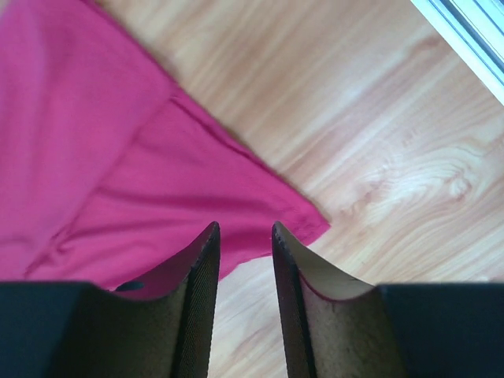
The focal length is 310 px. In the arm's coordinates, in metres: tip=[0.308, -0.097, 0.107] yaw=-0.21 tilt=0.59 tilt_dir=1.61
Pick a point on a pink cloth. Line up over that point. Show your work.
Pink cloth: pixel (118, 168)
Where the gripper would land: (267, 181)
Gap right in the picture ≈ -0.123 m
Gap up in the picture ≈ 0.006 m
Picture right, in the arm's axes = (cos(yaw), sin(yaw)) = (cos(-0.21), sin(-0.21)) = (0.978, -0.208)
Picture up, in the arm's axes = (-sin(yaw), cos(yaw)) = (0.208, 0.978)
Move = gap right × picture right + gap up × picture up = -0.123 × (0.978, -0.208) + 0.006 × (0.208, 0.978) = (-0.119, 0.031) m
Goal = tip + move = (0.308, -0.097) + (-0.119, 0.031) = (0.189, -0.066) m
Distance to move = √((-0.119)² + 0.031²) = 0.123 m
Lined up to begin with (within 0.02 m)? 0.123 ≥ 0.02, so no
